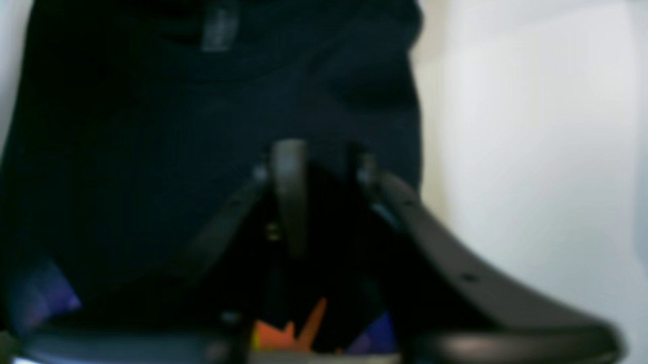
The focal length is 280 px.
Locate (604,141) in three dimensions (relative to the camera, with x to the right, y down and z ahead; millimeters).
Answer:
(175, -26, 172)

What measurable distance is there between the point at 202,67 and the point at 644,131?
271mm

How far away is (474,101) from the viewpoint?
0.566 ft

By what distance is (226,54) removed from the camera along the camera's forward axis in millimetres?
149

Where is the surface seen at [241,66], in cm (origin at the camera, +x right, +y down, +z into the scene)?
(-4.5, -6.3, 14.9)

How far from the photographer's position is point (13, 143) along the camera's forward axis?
14.0 centimetres

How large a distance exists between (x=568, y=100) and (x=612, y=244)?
94 millimetres

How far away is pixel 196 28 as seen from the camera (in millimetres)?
149

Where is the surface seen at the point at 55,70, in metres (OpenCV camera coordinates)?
(-0.140, -0.059, 0.142)

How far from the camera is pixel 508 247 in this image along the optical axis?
0.554 ft

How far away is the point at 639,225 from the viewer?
17.0 cm

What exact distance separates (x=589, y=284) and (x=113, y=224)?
0.275m

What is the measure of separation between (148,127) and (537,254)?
0.776 ft

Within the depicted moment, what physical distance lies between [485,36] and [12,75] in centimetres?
29.7

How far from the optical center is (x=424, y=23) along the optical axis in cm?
17.3

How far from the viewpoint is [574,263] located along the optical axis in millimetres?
169

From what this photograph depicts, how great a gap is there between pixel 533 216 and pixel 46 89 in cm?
28.4

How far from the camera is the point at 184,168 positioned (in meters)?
0.145
